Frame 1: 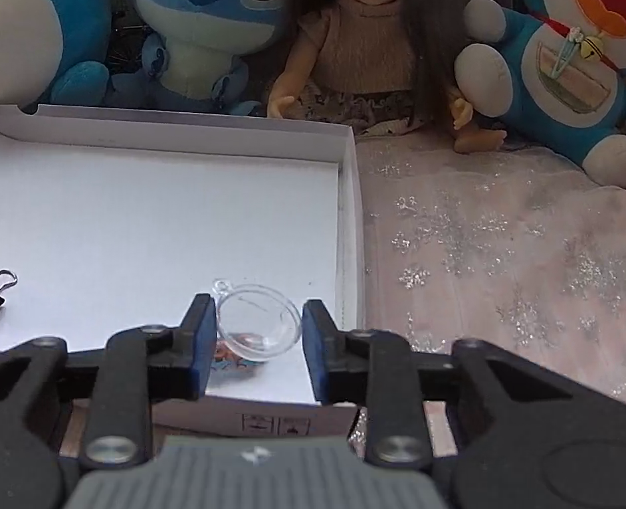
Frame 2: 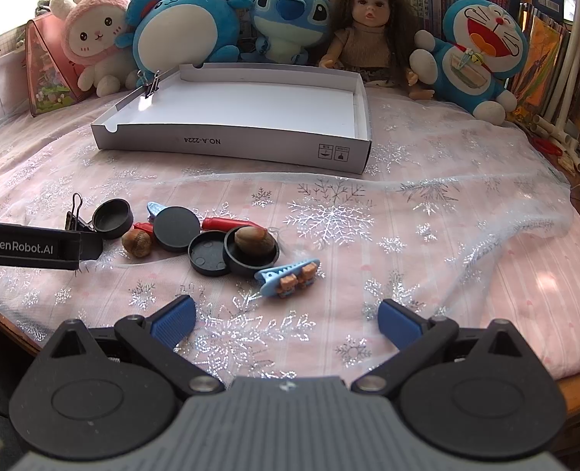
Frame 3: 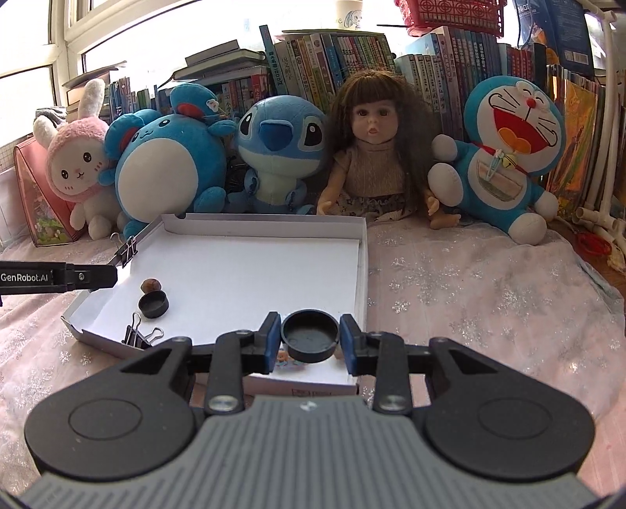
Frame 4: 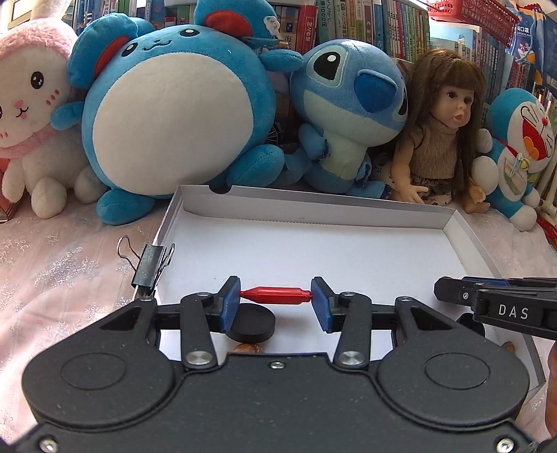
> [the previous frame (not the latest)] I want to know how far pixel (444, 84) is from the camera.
400 millimetres
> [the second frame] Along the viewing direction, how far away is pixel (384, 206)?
212 millimetres
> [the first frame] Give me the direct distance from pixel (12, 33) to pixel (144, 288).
247 millimetres
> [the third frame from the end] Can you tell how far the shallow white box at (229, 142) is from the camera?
243 millimetres
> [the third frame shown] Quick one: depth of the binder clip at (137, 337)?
226 millimetres
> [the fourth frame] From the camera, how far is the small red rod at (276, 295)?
149 millimetres
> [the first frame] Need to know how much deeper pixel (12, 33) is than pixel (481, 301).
51 millimetres
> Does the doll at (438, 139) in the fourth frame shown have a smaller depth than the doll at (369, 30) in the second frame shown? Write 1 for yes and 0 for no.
1
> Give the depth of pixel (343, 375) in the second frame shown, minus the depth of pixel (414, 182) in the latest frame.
-192 millimetres
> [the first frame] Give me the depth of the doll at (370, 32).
374 millimetres
